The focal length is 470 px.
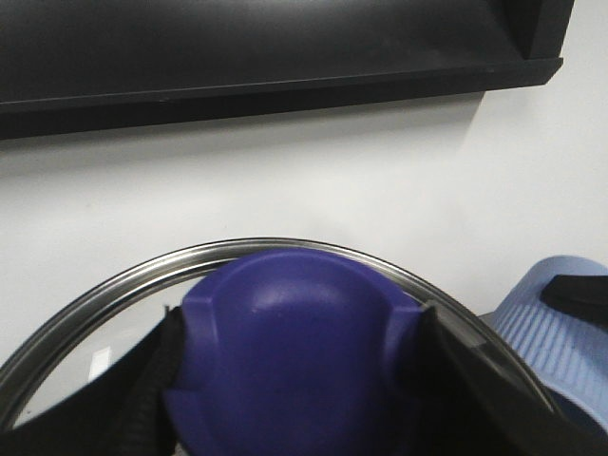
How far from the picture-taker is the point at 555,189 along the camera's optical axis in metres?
0.55

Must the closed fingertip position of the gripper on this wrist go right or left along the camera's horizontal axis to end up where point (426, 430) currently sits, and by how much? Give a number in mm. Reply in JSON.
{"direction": "right", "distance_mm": 26}

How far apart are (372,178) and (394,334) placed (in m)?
0.35

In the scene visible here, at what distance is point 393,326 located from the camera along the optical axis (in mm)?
108

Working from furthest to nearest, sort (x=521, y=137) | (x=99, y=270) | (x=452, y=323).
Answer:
(x=521, y=137) → (x=99, y=270) → (x=452, y=323)

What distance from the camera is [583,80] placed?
1.633 feet

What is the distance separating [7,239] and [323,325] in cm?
32.1

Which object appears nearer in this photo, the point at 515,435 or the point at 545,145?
the point at 515,435

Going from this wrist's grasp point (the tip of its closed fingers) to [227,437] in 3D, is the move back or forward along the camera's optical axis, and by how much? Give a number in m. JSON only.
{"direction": "back", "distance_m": 0.023}

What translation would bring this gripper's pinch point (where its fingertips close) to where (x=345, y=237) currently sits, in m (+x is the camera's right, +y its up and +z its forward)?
(0.041, 0.004, 0.350)

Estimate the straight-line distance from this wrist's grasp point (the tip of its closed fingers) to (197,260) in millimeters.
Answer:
78

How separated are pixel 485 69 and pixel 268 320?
31.8 centimetres

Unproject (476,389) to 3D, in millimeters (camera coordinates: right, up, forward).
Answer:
(33, -34, 90)

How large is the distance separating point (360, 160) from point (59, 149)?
0.815 ft

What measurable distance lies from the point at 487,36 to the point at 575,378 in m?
0.27

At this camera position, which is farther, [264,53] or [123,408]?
[264,53]

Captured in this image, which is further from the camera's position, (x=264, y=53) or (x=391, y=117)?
(x=391, y=117)

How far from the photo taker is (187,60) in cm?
29.4

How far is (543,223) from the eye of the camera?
57.2 centimetres

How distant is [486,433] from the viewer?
0.09m

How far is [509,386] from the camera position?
3.26 inches

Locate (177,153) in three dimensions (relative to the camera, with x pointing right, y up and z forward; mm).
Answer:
(-100, 44, 368)

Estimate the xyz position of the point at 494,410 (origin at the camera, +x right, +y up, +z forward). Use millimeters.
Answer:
(33, -36, 83)

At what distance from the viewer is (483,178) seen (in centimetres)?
50.4

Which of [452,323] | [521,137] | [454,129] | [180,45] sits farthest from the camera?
[521,137]

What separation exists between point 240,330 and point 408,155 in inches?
14.73

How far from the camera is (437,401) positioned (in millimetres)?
107
